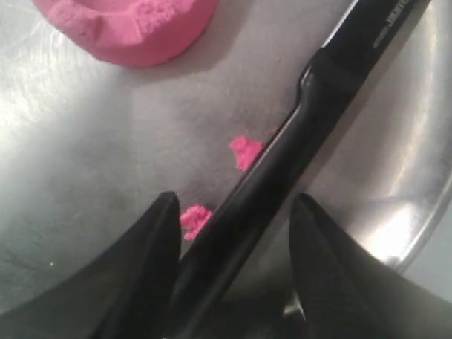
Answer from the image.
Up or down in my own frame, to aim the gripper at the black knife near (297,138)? up
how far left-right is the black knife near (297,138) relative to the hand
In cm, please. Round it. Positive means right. 2
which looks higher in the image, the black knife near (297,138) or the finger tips the black knife near (297,138)
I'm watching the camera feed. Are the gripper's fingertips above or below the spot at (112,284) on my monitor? above
